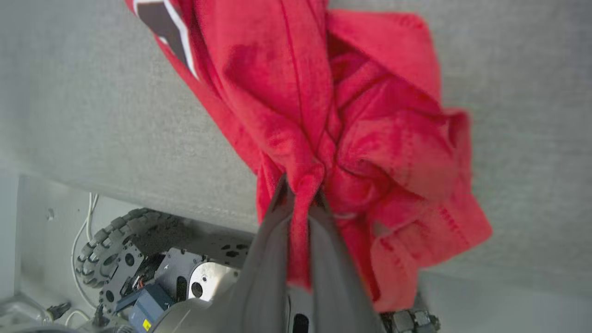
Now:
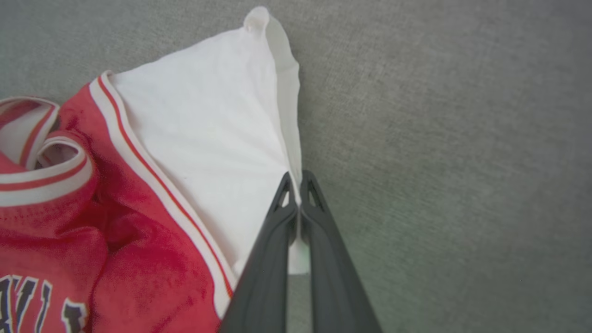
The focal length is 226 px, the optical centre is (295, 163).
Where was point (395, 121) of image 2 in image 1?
out of view
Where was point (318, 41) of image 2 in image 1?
out of view
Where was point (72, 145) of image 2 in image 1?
out of view
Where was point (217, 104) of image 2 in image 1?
out of view
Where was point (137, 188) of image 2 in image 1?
out of view
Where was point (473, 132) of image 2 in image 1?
out of view
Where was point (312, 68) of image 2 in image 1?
out of view
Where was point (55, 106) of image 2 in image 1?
out of view
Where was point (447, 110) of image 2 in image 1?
out of view
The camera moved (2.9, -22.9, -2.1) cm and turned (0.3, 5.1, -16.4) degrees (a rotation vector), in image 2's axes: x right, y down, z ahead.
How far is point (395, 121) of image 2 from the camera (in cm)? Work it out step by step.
Same point in image 1: out of view, so can't triangulate
Depth by eye ≈ 11.9 cm
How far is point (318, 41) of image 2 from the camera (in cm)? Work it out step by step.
Same point in image 1: out of view, so can't triangulate
Depth by eye ≈ 12.9 cm
